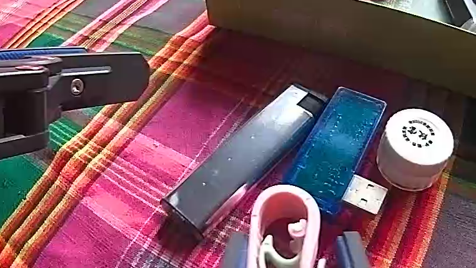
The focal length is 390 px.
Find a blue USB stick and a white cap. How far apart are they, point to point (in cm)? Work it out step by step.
Blue USB stick: at (336, 154), depth ~ 14.0 cm
White cap: at (415, 147), depth ~ 13.3 cm
Offset in the image plane ~ 2.8 cm
Depth offset = 14.0 - 13.3 = 0.7 cm
Total distance = sqrt(offset in the image plane**2 + depth offset**2) = sqrt(2.8**2 + 0.7**2) = 2.9 cm
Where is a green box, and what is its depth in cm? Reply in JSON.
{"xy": [417, 54], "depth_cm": 16.9}
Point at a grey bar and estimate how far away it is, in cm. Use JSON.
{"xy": [243, 159], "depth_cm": 14.3}
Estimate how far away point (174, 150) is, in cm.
15.8
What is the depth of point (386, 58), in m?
0.179
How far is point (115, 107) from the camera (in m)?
0.176
